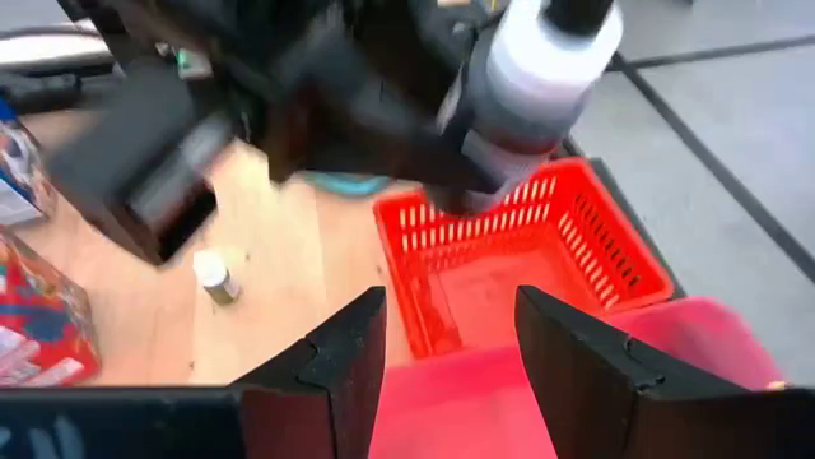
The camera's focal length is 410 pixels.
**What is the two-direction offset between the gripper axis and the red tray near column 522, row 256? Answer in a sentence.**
Move 7.3 centimeters right and 7.1 centimeters down.

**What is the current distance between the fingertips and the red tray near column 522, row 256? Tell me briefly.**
Close to 21.2 centimeters.

